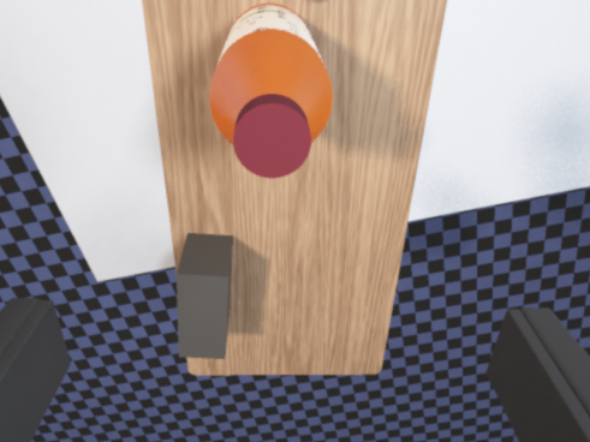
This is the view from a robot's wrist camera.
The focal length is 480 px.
Comparing how far the block located at [204, 296] and the bottle located at [270, 73] are from the camera, the nearer is the bottle.
Along the camera's viewing axis, point [129, 125] is 0.363 meters out.
The range from the camera to point [452, 392] is 1.826 meters.
The block located at [204, 296] lies at a distance from the bottle located at [270, 73] of about 0.215 meters.
Of point [323, 418] and point [543, 111], the lower depth value goes to point [543, 111].
The camera's distance to point [37, 111] comes out to 0.354 meters.
